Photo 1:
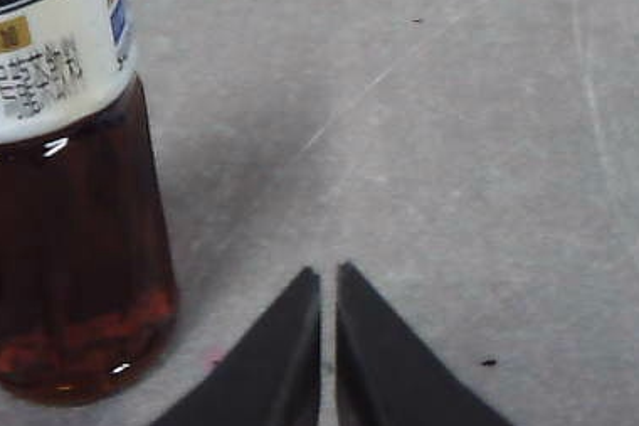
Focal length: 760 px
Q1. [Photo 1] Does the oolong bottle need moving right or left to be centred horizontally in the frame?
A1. right

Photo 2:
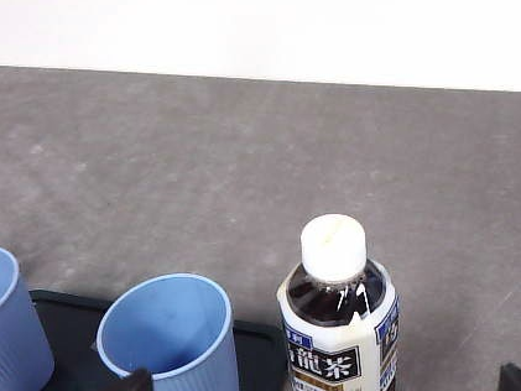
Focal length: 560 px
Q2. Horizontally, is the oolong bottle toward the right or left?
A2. right

